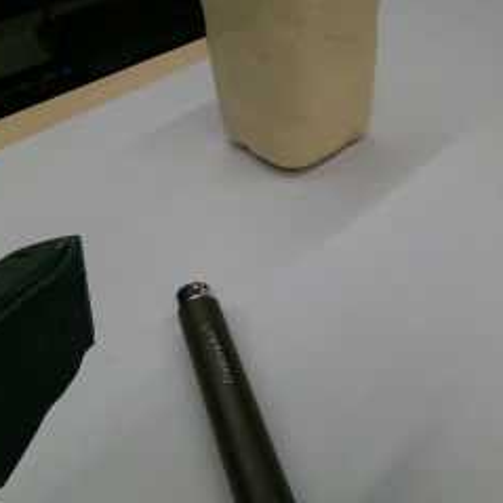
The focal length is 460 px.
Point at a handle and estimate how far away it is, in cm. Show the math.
Pixel: (230, 405)
Edges: (206, 406), (250, 389)
Size in pixels = √((250 − 206)² + (406 − 389)²) = 47 px
Real size ≈ 1.7 cm
Distance from the camera = focal length × real size / size in pixels = 460 × 1.7 / 47 = 16.6 cm
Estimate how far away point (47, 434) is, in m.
0.179
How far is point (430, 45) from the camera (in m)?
0.420
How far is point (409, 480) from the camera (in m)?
0.159
